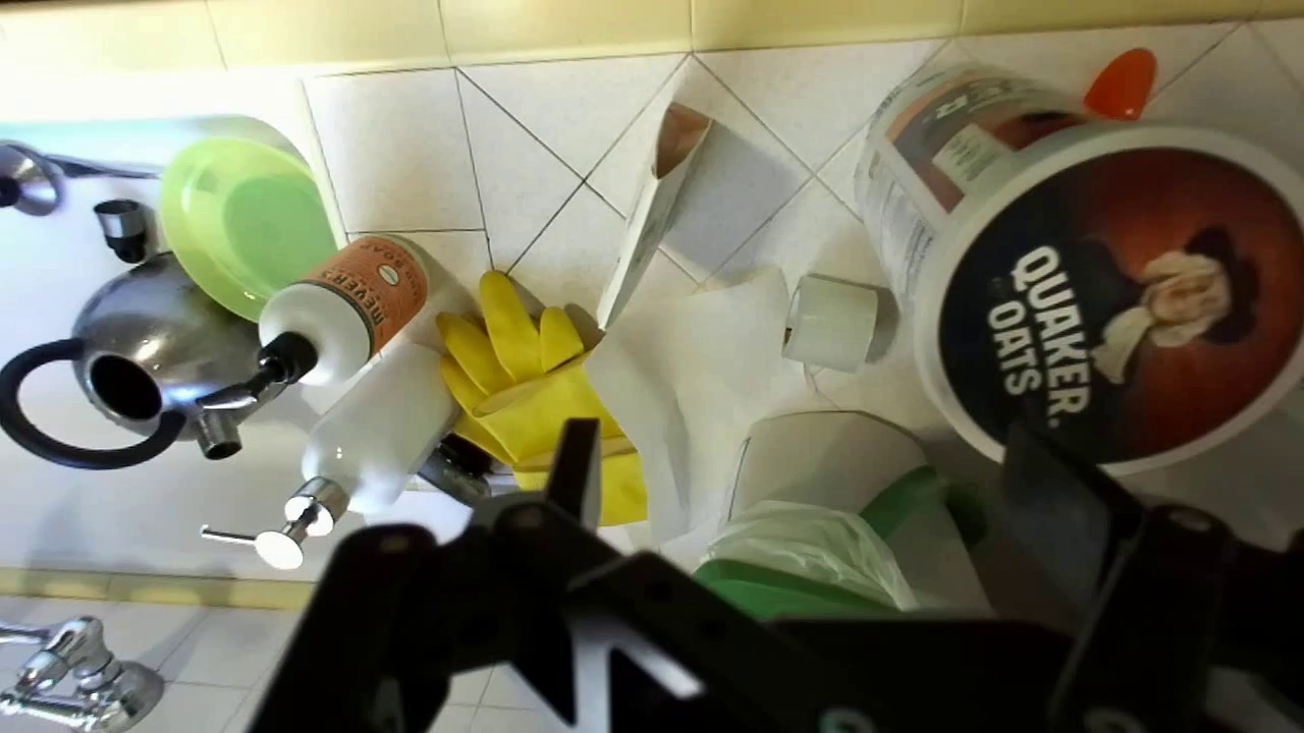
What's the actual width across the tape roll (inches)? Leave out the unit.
2.1
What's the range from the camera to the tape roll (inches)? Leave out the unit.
18.8
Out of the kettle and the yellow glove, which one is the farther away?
kettle
